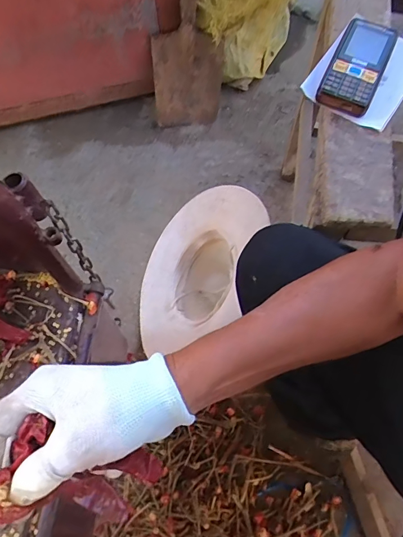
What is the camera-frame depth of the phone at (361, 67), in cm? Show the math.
Edge pixels: (375, 23), (338, 111)
Actual size parallel to the image plane ≈ 10.7 cm
Size in pixels = √((375 − 338)² + (111 − 23)²) = 95 px
Focal length ≈ 420 px
Distance = focal length × actual size / size in pixels = 420 × 10.7 / 95 = 47.3 cm
